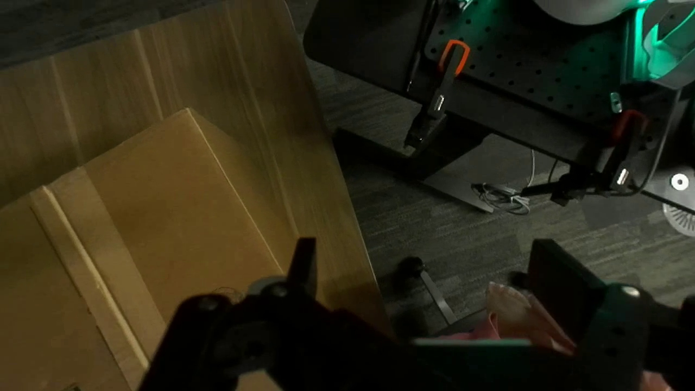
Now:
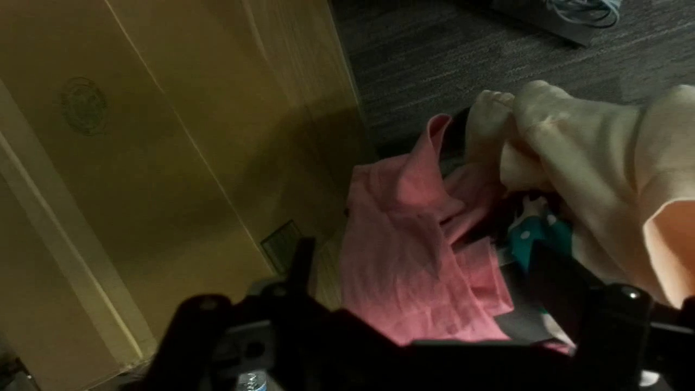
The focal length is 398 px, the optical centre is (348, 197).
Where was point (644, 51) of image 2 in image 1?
[529, 216]
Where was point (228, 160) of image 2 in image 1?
hidden
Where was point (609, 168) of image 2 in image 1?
hidden
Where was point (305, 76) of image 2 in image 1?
[334, 258]
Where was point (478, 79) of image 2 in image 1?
[414, 234]
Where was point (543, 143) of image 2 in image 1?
hidden
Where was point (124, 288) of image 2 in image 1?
out of view
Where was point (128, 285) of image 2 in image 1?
out of view
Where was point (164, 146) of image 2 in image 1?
hidden
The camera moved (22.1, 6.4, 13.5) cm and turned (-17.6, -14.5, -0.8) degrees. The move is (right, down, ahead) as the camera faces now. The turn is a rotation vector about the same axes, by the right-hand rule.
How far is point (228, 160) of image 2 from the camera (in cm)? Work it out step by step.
Match in image 1: hidden, so can't triangulate
Depth ~ 36.9 cm
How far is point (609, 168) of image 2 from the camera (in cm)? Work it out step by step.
Match in image 1: hidden, so can't triangulate
Depth ~ 19.3 cm
